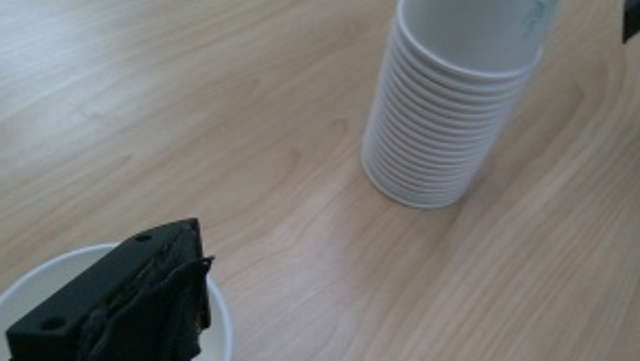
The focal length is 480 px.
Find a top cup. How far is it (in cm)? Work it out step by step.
Position in the image: (478, 9)
Edges: (405, 19), (550, 19)
Apparent size = 550 - 405 = 145 px
Real size ≈ 6.1 cm
Depth = focal length × real size / apparent size = 480 × 6.1 / 145 = 20.2 cm
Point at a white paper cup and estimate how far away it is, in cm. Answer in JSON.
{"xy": [12, 307], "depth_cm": 14.1}
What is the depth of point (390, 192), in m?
0.285
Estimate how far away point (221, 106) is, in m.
0.303
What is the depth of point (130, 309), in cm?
6.4
